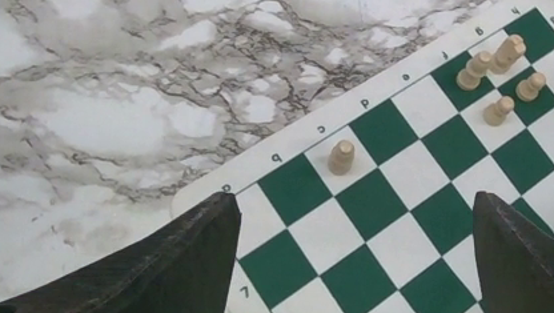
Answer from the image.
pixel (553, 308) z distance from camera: 8 cm.
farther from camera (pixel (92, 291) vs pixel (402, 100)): Pixel (402, 100).
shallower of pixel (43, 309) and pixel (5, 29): Pixel (43, 309).
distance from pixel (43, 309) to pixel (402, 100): 35 cm.
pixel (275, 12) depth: 43 cm.
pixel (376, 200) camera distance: 39 cm.
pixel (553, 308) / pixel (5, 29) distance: 42 cm.
